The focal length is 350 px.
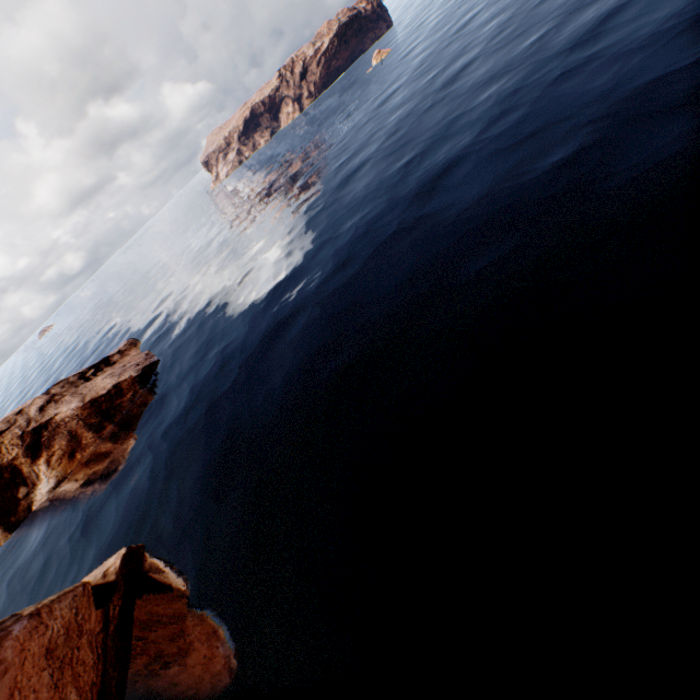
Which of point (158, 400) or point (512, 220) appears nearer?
point (512, 220)

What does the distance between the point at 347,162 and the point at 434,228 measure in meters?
33.7

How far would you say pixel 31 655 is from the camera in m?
14.4

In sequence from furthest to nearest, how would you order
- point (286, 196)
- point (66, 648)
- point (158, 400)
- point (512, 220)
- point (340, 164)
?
point (286, 196), point (340, 164), point (158, 400), point (512, 220), point (66, 648)

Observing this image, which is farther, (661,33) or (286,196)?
(286,196)

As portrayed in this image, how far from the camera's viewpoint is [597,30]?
3175 centimetres

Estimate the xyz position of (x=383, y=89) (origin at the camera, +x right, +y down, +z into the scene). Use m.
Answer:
(6.91, -54.04, 72.50)

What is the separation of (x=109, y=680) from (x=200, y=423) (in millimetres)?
16317

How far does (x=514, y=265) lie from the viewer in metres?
19.8

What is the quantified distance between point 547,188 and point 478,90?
26.6m

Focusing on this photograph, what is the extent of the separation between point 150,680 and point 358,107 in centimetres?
9133

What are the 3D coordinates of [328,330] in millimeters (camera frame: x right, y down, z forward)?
(-1653, -1483, 27125)

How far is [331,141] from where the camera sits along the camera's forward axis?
70312 mm

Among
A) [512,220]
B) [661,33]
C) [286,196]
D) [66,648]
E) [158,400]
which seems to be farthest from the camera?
[286,196]

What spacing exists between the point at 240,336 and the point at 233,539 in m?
21.5

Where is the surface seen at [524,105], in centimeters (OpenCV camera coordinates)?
(1548, -2170, 3106)

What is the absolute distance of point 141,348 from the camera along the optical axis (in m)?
57.7

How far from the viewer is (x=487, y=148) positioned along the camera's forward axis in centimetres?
3022

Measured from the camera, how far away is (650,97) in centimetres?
2180

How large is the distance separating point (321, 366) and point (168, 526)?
1488 cm

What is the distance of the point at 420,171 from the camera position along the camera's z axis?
3553cm

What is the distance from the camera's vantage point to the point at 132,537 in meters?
25.4

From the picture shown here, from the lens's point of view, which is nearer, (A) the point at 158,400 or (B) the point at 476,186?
(B) the point at 476,186
